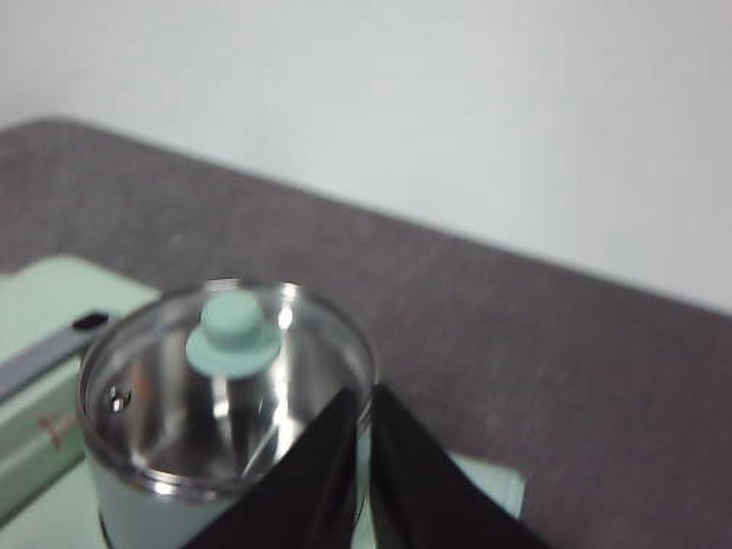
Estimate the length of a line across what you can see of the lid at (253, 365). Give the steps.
Real size ≈ 15.5 cm
Edges: (92, 453), (344, 316)
Size in the image = √((344 - 92)² + (453 - 316)²) = 287 px
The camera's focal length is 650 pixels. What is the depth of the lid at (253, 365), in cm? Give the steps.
Distance = focal length · real size / size in the image = 650 · 15.5 / 287 = 35.1 cm
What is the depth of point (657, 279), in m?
0.725
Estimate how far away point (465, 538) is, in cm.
7.3
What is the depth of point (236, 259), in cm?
72.8
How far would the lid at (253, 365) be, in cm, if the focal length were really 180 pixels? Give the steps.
Distance = focal length · real size / size in the image = 180 · 15.5 / 287 = 9.7 cm
